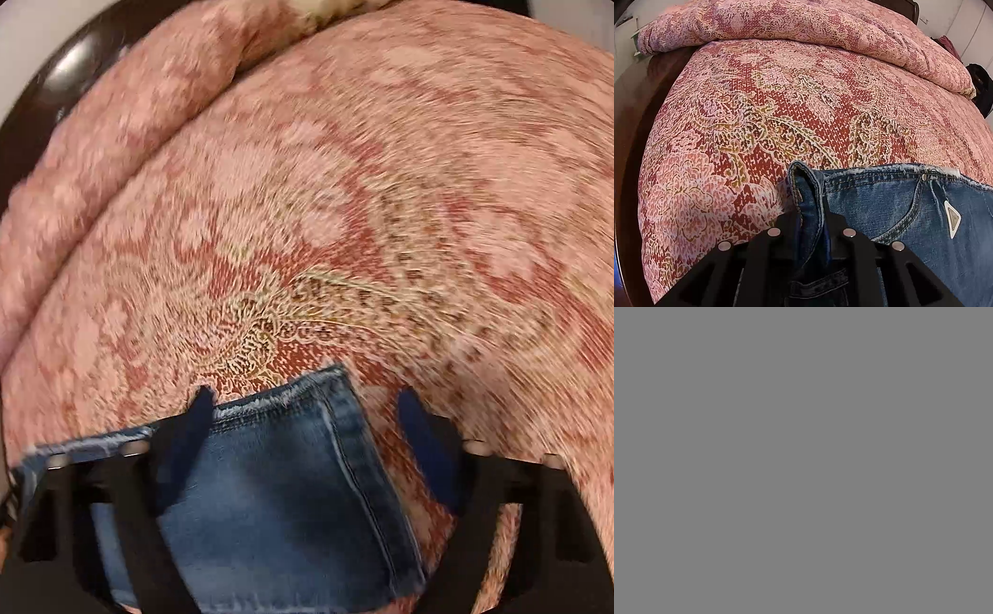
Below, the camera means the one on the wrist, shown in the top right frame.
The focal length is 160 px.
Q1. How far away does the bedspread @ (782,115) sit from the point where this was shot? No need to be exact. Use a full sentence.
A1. The range from the camera to the bedspread @ (782,115) is 15cm.

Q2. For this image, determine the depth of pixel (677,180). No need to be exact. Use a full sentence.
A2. From where the picture was taken, pixel (677,180) is about 9cm away.

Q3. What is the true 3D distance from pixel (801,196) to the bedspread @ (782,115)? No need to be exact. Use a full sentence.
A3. In the real scene, pixel (801,196) and the bedspread @ (782,115) are separated by 8cm, point to point.

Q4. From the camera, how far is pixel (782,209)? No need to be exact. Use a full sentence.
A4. Measured from the camera, pixel (782,209) is 10cm away.

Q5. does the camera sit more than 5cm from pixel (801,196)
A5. Yes.

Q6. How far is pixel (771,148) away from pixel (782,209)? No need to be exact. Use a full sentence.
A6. The actual distance between pixel (771,148) and pixel (782,209) is close to 5cm.

